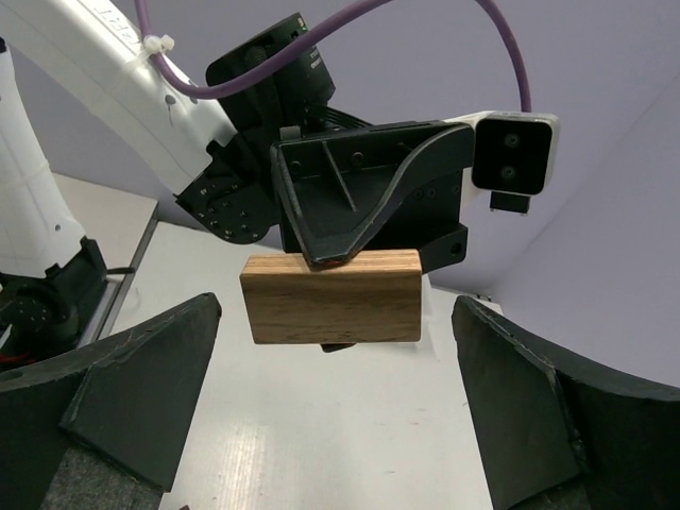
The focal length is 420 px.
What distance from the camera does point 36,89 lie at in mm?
597

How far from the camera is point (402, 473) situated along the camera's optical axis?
1.783ft

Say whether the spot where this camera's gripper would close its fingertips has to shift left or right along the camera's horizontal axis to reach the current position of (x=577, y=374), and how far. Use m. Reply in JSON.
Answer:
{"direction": "right", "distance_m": 0.048}

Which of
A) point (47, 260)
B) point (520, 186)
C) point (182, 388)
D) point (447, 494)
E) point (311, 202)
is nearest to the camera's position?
point (182, 388)

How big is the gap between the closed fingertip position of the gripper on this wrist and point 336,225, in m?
0.029

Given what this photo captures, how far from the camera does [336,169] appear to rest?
186 mm

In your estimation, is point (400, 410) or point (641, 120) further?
point (641, 120)

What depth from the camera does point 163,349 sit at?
108mm

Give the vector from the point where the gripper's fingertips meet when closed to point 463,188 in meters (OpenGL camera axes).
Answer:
(0.075, 0.057, -0.103)

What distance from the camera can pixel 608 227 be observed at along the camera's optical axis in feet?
2.287

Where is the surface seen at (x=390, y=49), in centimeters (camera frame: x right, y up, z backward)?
(6.0, 29.3, -59.7)

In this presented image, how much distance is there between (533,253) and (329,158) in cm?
76.4

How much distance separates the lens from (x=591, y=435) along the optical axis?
0.207 feet

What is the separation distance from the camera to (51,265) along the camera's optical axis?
395mm

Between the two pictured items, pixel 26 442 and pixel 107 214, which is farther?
pixel 107 214

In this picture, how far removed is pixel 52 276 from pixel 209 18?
386 millimetres

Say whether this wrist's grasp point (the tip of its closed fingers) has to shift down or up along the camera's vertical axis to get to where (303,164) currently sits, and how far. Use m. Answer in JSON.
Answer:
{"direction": "up", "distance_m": 0.060}

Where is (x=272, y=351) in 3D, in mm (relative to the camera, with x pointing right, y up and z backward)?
(-110, -142, -603)

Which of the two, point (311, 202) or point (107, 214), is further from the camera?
point (107, 214)

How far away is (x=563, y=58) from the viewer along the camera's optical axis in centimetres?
62.3

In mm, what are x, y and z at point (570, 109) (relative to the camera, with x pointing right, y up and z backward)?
(363, 234, -677)

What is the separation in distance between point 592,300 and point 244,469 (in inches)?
23.37

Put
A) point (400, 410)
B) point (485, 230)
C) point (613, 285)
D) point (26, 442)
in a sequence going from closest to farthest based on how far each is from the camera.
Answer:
point (26, 442)
point (400, 410)
point (613, 285)
point (485, 230)

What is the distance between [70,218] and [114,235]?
0.249 meters

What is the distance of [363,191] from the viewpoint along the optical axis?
182 mm

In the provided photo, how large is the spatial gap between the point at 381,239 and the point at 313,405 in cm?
40.9

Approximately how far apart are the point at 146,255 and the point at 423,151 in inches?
22.47
